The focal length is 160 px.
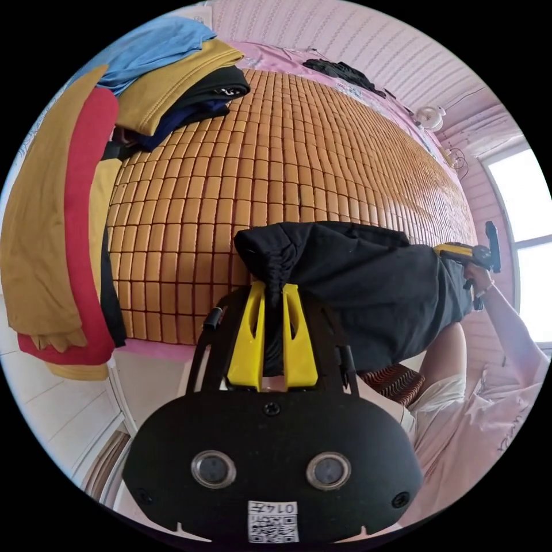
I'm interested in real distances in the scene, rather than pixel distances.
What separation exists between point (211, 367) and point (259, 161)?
0.328m

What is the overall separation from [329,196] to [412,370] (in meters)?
0.691

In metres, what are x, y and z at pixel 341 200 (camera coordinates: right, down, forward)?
(0.129, -0.163, 0.289)

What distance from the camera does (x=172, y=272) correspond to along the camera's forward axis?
219mm

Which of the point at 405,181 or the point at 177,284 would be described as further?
the point at 405,181

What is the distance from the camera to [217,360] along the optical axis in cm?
6.5

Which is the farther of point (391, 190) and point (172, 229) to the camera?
point (391, 190)

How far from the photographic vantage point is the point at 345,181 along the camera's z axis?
29.8 cm

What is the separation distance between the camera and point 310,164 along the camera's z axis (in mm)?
282

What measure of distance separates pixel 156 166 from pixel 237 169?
16.9 cm

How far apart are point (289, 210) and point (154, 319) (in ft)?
0.940

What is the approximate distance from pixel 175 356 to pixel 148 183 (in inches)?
12.39

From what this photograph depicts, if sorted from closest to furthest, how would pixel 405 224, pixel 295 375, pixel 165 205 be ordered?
pixel 295 375
pixel 165 205
pixel 405 224

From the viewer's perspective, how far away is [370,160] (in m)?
0.335

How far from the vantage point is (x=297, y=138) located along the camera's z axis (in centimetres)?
28.4

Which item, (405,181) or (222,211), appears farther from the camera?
(405,181)

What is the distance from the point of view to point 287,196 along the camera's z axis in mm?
262

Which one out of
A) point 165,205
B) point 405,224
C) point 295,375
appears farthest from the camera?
point 405,224

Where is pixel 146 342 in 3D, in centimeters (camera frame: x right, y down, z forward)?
(-21.7, 10.2, 20.5)

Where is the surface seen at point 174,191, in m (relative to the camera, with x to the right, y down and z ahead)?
(-0.180, -0.158, 0.224)

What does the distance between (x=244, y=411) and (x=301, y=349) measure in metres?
0.038

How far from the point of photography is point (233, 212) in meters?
0.242

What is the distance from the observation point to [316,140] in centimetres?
29.7
